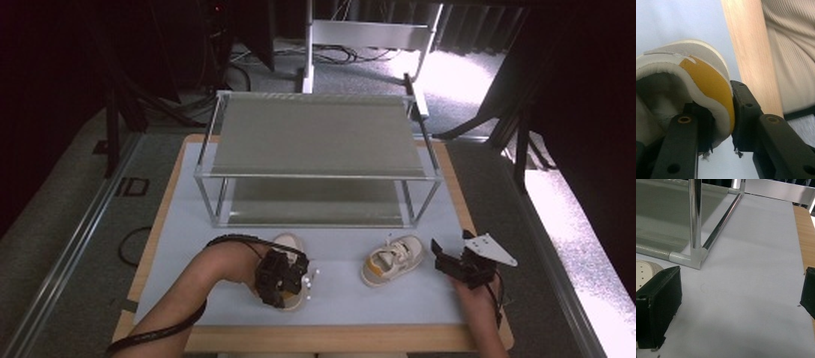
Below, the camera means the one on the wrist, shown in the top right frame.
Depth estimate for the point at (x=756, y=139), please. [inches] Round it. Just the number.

3

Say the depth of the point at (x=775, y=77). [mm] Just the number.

183

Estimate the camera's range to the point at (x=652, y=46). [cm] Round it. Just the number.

14

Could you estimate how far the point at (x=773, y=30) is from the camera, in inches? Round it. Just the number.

9

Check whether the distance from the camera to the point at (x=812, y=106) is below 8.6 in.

no

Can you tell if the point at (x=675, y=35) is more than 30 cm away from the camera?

no

